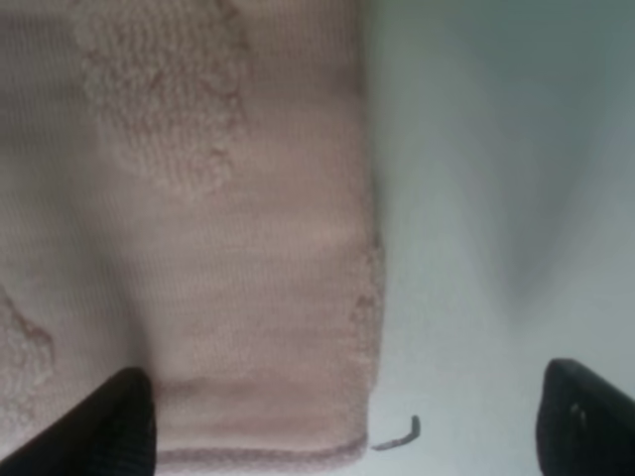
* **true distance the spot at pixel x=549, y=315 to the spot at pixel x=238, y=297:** 65 millimetres
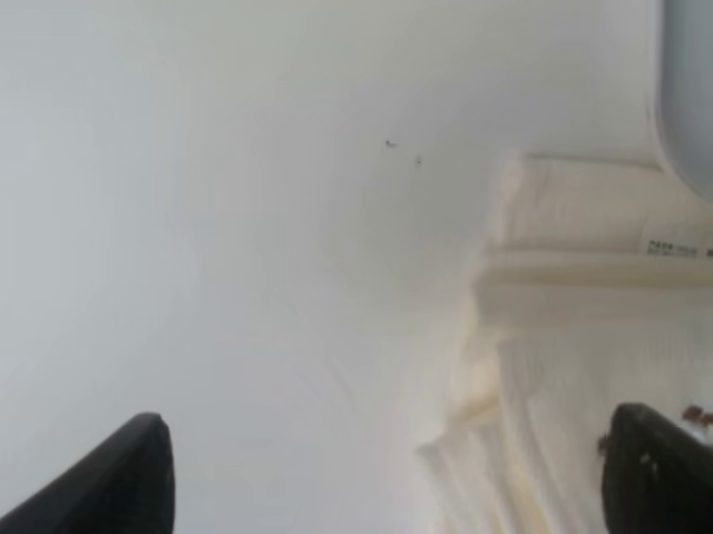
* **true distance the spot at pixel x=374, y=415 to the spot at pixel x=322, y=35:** 116 millimetres
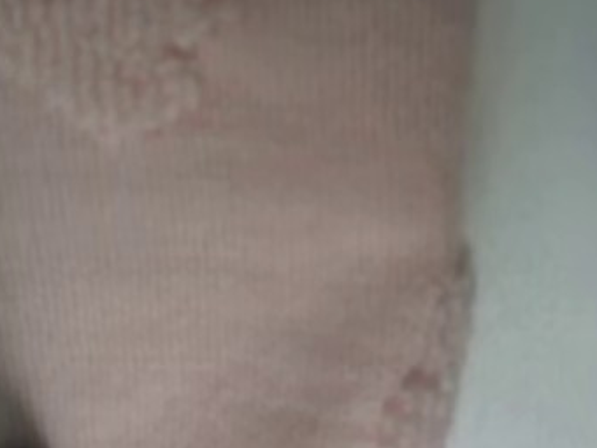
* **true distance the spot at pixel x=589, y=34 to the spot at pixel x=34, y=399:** 66 millimetres
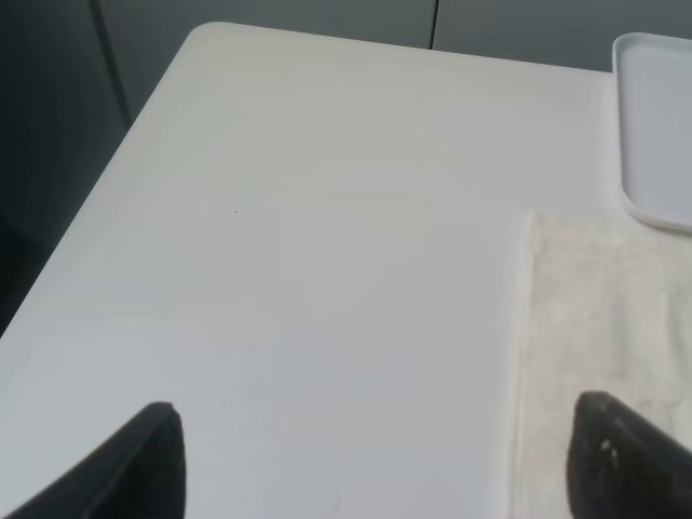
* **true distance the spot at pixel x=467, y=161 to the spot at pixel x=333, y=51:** 166 millimetres
